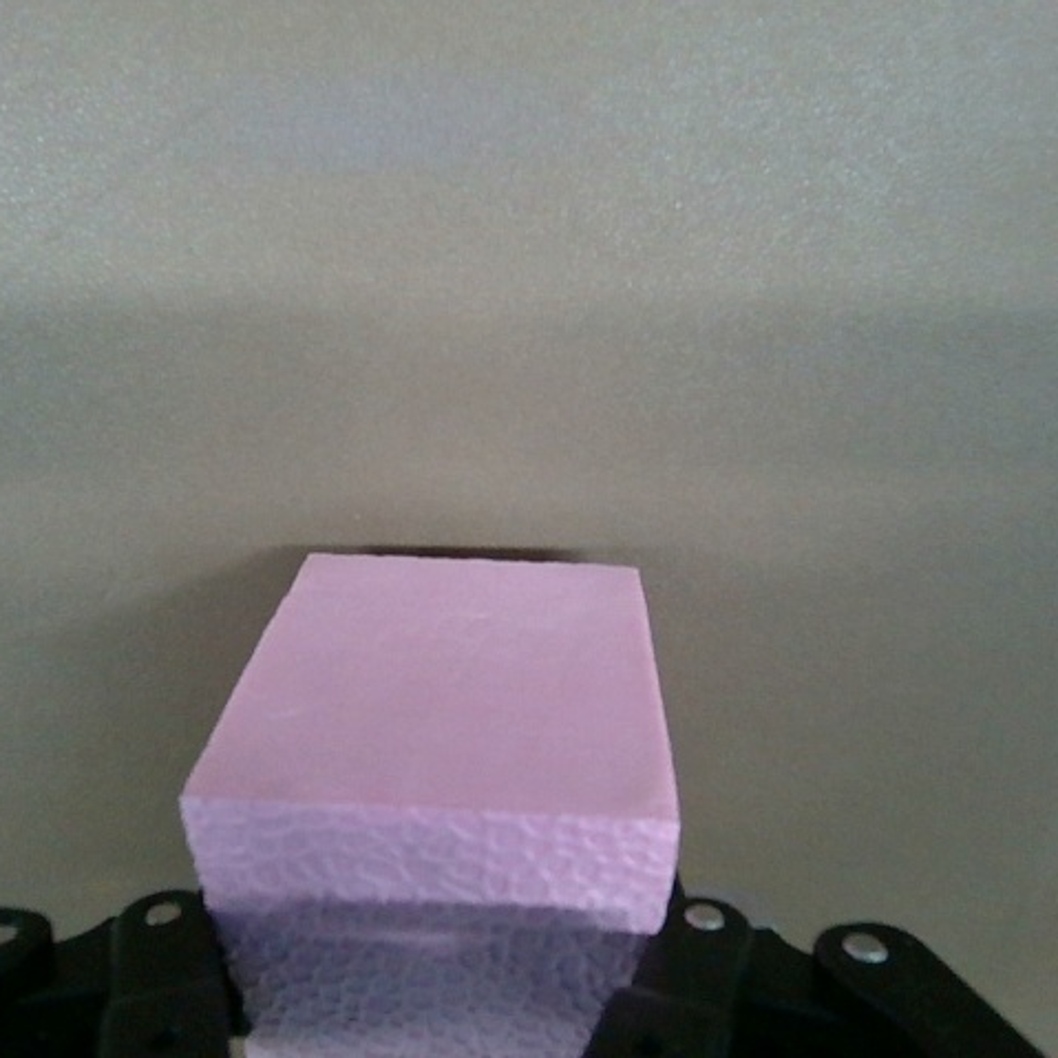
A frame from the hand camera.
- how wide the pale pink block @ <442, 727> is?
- Looks like 2.2 in.
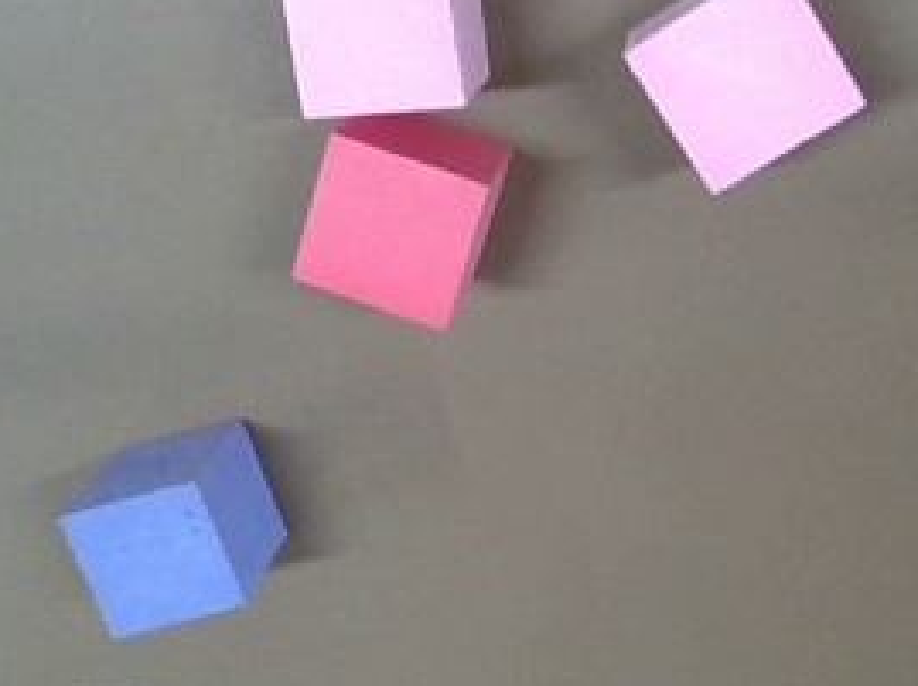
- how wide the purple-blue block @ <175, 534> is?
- Looks like 3.1 in.
